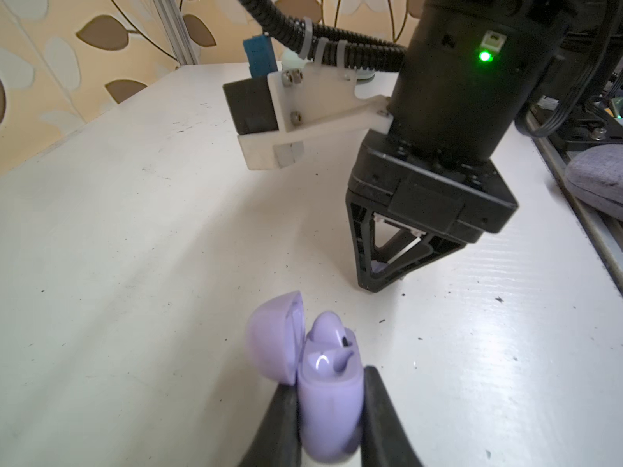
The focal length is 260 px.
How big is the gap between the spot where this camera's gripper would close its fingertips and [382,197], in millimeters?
72

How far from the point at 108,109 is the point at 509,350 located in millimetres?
746

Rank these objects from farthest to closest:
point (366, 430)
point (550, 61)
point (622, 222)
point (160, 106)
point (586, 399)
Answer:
point (160, 106) → point (622, 222) → point (586, 399) → point (550, 61) → point (366, 430)

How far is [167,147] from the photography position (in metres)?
0.398

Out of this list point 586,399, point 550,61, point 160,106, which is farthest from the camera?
point 160,106

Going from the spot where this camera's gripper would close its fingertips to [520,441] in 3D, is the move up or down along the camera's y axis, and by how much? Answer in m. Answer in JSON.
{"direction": "down", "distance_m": 0.048}

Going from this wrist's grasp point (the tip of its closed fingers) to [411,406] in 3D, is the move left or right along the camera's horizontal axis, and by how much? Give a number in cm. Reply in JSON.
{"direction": "right", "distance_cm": 5.0}

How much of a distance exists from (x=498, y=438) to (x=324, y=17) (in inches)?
28.92

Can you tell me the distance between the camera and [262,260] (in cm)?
22.9

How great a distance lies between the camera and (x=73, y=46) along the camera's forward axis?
0.509 m

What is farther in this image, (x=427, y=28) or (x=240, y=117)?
(x=240, y=117)

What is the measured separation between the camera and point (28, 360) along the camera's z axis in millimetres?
203

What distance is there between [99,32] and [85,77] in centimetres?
9.5

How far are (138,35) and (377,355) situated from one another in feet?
2.610

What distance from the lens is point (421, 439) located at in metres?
0.132

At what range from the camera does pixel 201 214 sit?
0.284 m

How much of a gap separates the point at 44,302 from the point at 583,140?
0.534m

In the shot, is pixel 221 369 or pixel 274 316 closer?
pixel 274 316

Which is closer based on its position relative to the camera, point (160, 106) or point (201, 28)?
point (160, 106)

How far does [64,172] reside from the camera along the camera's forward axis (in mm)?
391

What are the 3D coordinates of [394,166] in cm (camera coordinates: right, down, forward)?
(3.2, -2.4, 9.8)

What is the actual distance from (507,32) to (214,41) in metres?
0.806

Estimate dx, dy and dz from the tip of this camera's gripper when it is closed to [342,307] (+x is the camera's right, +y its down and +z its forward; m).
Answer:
(0.016, -0.001, 0.094)

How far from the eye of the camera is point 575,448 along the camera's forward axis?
0.389 ft

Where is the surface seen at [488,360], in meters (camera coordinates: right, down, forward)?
(0.107, 0.072, 0.150)

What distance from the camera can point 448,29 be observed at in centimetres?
9.3

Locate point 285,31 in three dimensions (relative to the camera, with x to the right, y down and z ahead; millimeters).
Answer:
(-12, -89, 124)
